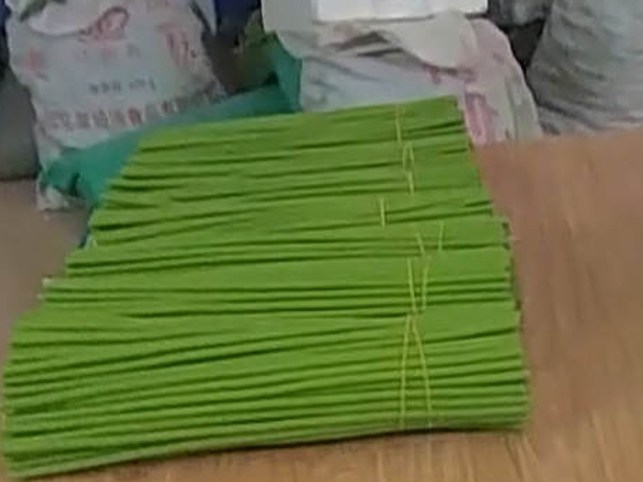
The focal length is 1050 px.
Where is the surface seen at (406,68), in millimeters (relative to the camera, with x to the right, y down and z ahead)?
(188, -382, 2322)

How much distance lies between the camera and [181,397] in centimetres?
53.7

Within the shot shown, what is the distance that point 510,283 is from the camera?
0.56m

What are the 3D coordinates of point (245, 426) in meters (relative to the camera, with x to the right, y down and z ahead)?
(-0.039, 0.094, 0.530)

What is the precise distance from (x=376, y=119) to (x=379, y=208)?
193 millimetres

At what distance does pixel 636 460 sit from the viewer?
48.7 centimetres

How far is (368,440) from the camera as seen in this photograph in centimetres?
52.7

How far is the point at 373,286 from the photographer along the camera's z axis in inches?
22.49

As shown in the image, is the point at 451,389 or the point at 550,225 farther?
the point at 550,225

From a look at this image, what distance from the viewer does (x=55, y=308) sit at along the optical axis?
1.943 feet

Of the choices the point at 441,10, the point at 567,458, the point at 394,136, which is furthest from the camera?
the point at 441,10

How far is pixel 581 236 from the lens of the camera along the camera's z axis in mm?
748

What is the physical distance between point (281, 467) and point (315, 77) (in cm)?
205.5

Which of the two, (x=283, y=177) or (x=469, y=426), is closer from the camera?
(x=469, y=426)

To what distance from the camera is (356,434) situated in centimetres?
52.5

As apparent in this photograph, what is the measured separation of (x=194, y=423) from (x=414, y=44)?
6.040 feet

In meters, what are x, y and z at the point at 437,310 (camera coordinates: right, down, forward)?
(0.061, 0.036, 0.551)

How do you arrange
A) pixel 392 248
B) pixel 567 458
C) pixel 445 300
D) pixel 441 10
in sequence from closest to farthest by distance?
pixel 567 458 < pixel 445 300 < pixel 392 248 < pixel 441 10

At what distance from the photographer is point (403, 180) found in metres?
0.73

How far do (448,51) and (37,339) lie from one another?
182.4 centimetres

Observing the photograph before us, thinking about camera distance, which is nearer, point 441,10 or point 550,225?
point 550,225

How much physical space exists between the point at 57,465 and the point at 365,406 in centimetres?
16.1

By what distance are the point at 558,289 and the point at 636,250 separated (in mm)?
95
